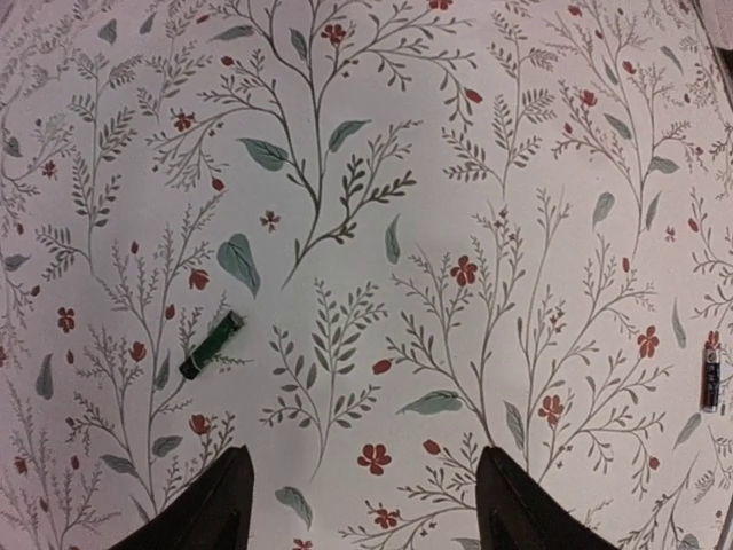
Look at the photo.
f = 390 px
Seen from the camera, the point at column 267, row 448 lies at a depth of 18.3 cm.
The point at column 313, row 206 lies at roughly 19.8 cm from the camera.
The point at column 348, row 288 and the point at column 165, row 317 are 10.1 cm apart.
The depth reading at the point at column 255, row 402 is 18.6 cm.
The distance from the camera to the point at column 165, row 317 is 19.2 cm.
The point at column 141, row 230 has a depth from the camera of 19.9 cm.
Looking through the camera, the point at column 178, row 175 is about 20.2 cm away.
